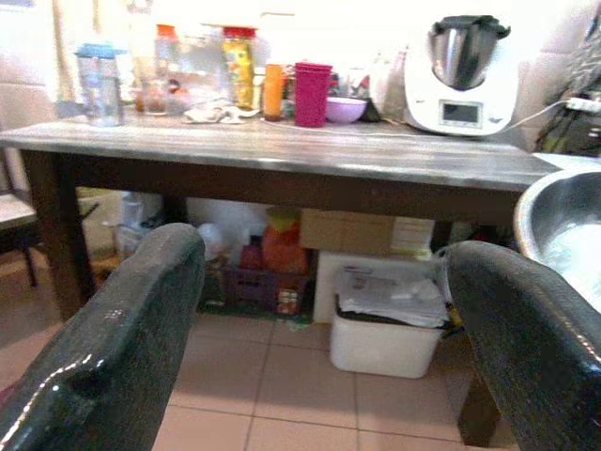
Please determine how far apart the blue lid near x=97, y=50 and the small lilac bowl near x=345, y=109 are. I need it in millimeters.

They're about 610 millimeters apart.

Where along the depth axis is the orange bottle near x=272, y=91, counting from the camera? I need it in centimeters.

Close to 100.4 centimeters.

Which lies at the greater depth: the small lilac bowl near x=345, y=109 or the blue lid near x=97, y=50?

That's the small lilac bowl.

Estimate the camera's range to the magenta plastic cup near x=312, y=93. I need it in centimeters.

Depth: 95.2 centimeters.

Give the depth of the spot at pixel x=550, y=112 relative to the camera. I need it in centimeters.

About 113.8 centimeters.

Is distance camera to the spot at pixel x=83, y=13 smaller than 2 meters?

Yes.

